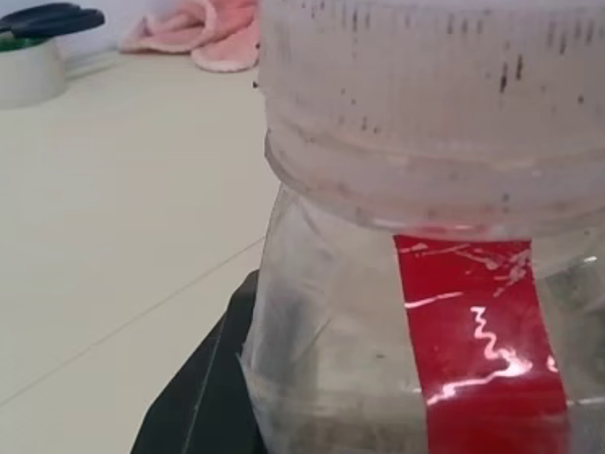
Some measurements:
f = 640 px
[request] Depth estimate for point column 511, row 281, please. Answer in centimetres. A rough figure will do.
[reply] 6 centimetres
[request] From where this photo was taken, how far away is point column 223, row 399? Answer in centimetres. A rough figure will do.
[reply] 7 centimetres
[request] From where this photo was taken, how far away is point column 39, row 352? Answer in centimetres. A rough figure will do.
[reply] 28 centimetres
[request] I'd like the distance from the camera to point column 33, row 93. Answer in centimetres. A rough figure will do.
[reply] 57 centimetres
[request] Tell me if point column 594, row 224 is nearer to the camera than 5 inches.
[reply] yep
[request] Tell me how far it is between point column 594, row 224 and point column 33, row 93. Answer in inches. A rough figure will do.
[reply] 23 inches
